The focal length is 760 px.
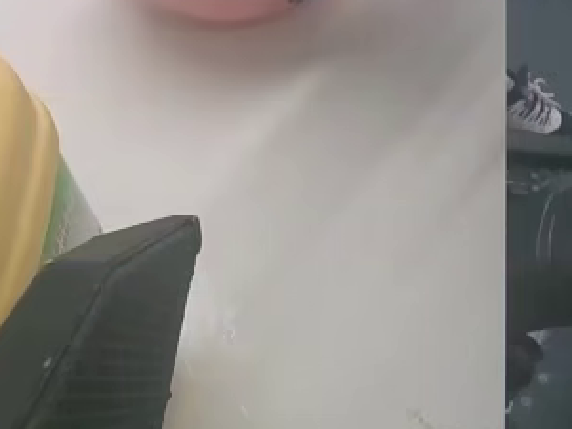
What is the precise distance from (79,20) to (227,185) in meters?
0.135

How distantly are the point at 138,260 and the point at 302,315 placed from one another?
25.6 cm

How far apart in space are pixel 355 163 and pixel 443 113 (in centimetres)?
5.6

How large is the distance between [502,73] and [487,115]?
0.103ft

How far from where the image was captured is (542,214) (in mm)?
518

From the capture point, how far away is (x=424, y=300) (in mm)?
336

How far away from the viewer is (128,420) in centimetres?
7.9

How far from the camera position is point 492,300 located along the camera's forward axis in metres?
0.334

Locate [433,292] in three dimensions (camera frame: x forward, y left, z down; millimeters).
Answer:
(337, -67, 36)

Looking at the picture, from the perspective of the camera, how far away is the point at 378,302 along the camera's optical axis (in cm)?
33.7

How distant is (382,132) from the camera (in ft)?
1.245

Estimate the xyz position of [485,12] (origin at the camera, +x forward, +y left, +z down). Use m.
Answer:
(0.418, -0.113, -0.116)

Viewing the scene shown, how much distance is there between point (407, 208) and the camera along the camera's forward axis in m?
0.359

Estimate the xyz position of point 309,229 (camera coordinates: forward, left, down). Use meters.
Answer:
(0.356, -0.012, 0.007)

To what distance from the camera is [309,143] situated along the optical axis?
378 mm

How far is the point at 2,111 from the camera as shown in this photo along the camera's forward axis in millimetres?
182
